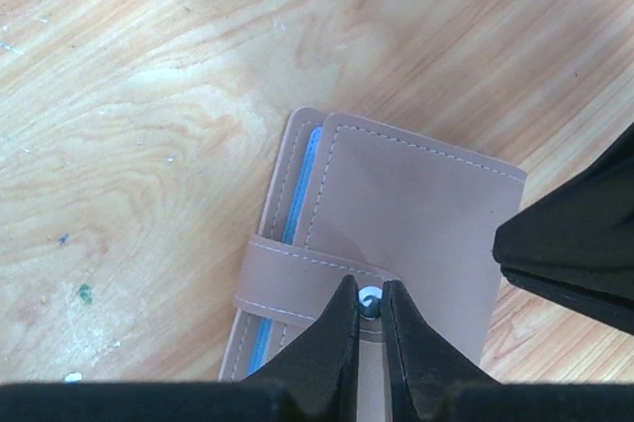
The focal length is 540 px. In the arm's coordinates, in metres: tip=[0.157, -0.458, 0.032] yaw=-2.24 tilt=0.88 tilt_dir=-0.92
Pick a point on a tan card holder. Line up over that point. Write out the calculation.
Tan card holder: pixel (390, 204)
Going straight down, the gripper lands at: (353, 279)
Error right in the picture ≈ 0.012 m
Error up in the picture ≈ 0.025 m
Picture right, in the arm's axes = (cos(yaw), sin(yaw)) = (cos(-2.24), sin(-2.24)) = (-0.620, -0.784)
Picture up, in the arm's axes = (-sin(yaw), cos(yaw)) = (0.784, -0.620)
Move = error right × picture right + error up × picture up = 0.012 × (-0.620, -0.784) + 0.025 × (0.784, -0.620) = (0.012, -0.025) m
New position = tip + move = (0.157, -0.458) + (0.012, -0.025) = (0.169, -0.483) m
Length of the move = √(0.012² + (-0.025)²) = 0.028 m
Lined up already (within 0.02 m)? 0.028 ≥ 0.02, so no
